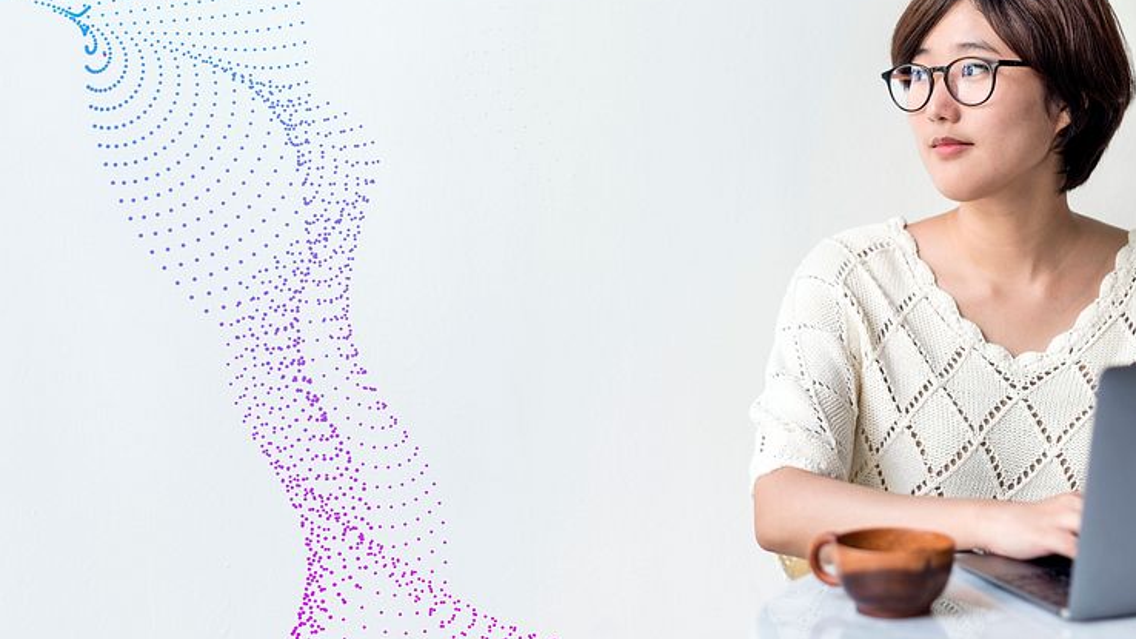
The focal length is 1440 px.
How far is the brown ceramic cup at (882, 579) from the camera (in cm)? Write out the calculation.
Opposite edges: (808, 560), (955, 560)
Real span ≈ 12.2 cm
Span in the image = 955 − 808 = 147 px
Depth = focal length × real span / span in the image = 1440 × 12.2 / 147 = 119.5 cm
